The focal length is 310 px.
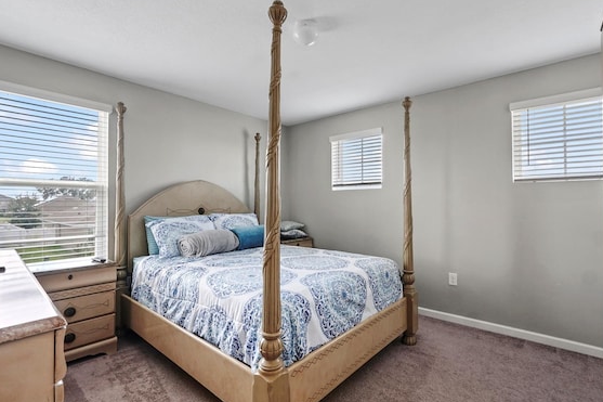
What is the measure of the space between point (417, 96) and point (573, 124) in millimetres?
1387

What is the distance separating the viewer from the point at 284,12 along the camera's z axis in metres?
1.46

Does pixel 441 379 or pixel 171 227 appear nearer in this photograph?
pixel 441 379

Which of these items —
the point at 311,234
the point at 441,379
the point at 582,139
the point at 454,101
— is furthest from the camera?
the point at 311,234

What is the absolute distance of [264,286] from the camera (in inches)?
56.3

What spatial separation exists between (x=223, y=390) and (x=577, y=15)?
3132 mm

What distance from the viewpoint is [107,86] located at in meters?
2.91

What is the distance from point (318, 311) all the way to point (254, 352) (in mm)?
433

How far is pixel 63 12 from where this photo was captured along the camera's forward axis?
1.95 meters

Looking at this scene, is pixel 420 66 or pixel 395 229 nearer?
pixel 420 66

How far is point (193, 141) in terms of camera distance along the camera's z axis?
3554 mm

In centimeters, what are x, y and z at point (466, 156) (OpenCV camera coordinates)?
(164, -44, 307)

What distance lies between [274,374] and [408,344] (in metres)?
1.63

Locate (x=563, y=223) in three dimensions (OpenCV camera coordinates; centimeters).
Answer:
(219, 19, 256)

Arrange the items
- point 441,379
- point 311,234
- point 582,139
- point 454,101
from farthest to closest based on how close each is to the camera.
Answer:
1. point 311,234
2. point 454,101
3. point 582,139
4. point 441,379

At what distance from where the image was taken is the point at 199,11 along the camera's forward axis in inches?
76.4

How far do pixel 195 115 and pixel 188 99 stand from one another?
0.61 feet

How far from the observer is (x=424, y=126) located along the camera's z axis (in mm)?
3342

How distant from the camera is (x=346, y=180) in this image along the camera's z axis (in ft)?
13.3

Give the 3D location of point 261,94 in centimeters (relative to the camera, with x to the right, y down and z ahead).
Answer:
(-44, -116, 339)

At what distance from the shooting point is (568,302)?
253 centimetres

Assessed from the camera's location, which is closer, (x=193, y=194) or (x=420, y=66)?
(x=420, y=66)

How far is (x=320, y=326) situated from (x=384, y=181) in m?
2.27
